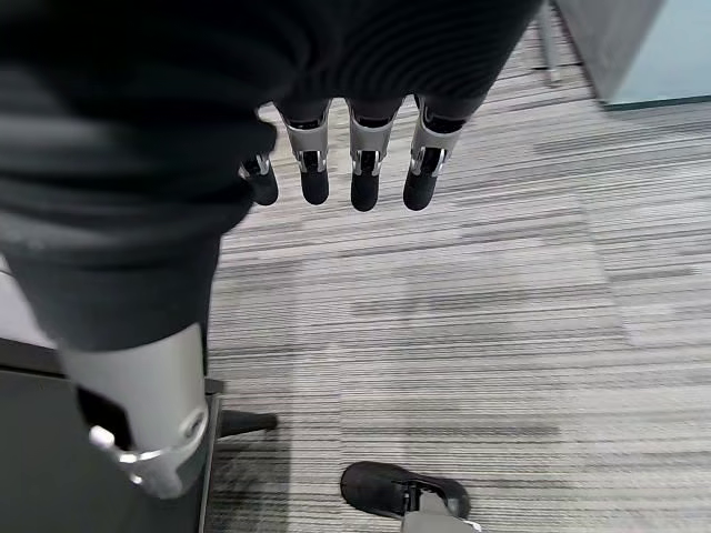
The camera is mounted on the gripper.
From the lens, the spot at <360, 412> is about 0.587 m away.
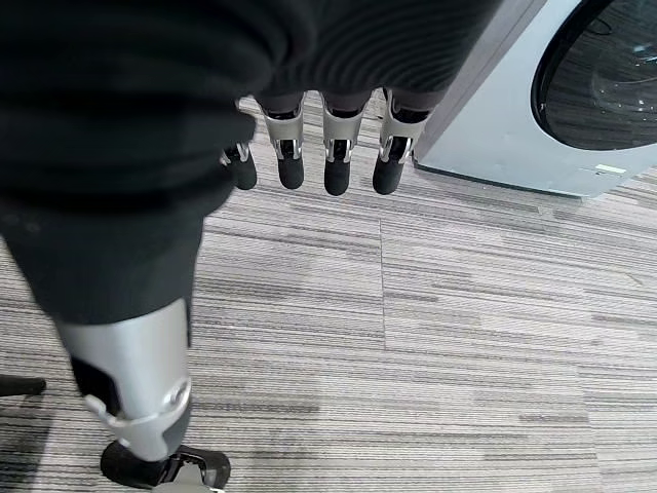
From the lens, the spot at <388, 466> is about 0.566 m away.
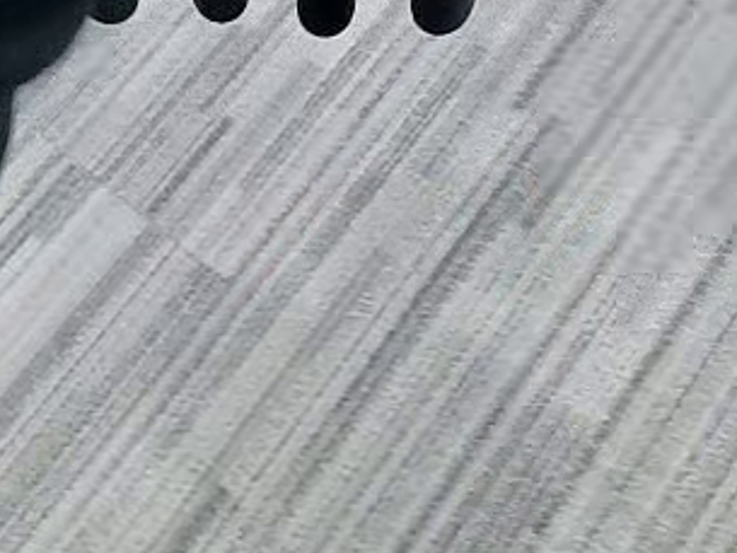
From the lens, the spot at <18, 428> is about 0.699 m away.
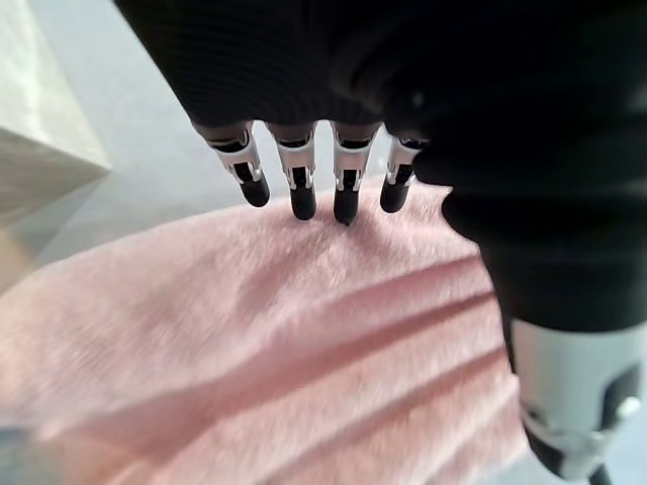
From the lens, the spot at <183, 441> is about 0.207 m away.
